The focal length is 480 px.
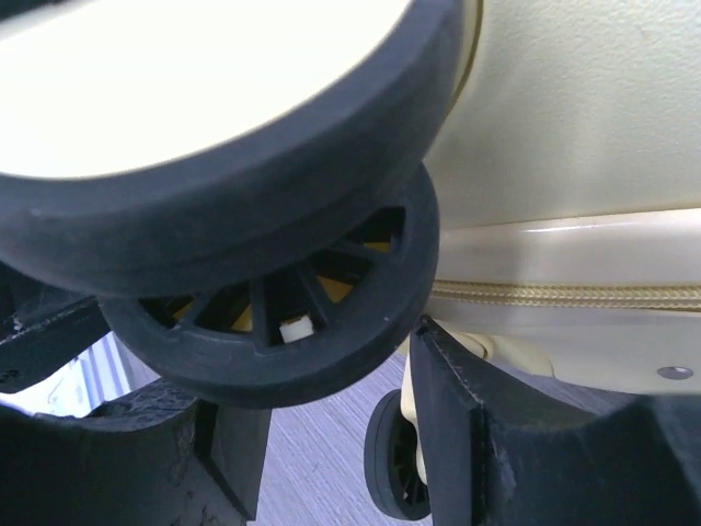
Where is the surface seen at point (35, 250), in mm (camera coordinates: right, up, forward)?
(-27, 1, 40)

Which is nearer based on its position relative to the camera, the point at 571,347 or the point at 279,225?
the point at 279,225

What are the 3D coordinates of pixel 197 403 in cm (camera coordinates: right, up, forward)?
(-2.5, -2.4, 7.9)

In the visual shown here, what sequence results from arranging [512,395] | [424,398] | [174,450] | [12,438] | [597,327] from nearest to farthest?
[12,438] → [174,450] → [512,395] → [424,398] → [597,327]

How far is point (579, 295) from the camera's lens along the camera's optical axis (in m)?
0.132

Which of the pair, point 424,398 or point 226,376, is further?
point 424,398

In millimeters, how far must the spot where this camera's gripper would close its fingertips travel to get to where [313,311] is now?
82

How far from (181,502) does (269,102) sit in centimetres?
5.6

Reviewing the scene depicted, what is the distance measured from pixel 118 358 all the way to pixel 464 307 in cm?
59.5

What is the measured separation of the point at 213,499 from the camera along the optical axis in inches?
3.12

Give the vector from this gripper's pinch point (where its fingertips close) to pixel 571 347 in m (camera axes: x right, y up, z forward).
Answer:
(0.074, -0.008, 0.004)

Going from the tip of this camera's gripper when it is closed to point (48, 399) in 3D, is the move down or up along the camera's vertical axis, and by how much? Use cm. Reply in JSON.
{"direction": "down", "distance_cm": 17.9}

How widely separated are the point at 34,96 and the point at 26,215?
0.43 inches

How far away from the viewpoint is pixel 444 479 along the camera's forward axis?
0.095m

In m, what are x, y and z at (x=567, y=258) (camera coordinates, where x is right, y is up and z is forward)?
(0.058, 0.001, 0.126)

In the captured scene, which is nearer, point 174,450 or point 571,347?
point 174,450

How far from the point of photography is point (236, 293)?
70 millimetres

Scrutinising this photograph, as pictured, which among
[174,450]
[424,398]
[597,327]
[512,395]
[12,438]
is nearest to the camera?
[12,438]

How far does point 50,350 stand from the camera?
9.5 centimetres

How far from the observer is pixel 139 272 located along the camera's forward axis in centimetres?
4.2

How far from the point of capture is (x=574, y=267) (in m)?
0.127

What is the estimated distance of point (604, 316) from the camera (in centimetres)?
13.4

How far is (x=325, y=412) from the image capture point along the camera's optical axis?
1.234 feet

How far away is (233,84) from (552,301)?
0.122 m

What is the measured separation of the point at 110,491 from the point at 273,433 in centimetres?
36.8

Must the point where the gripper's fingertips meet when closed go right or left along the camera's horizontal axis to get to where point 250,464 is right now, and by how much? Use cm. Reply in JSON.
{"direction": "left", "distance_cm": 2.0}

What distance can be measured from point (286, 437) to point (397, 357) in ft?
0.384
